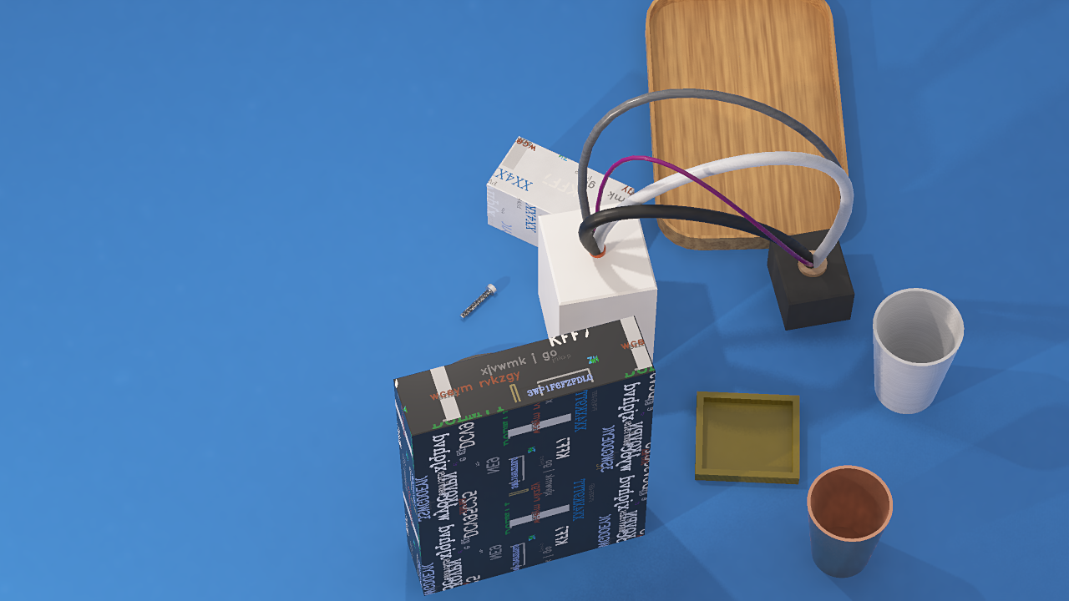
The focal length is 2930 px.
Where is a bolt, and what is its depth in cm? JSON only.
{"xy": [479, 300], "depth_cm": 280.9}
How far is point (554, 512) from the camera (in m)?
2.592
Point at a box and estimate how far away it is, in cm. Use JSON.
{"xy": [526, 454], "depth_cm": 248.4}
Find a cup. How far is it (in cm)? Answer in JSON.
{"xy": [847, 518], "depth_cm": 267.5}
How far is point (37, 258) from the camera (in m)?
2.844
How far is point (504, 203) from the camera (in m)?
2.814
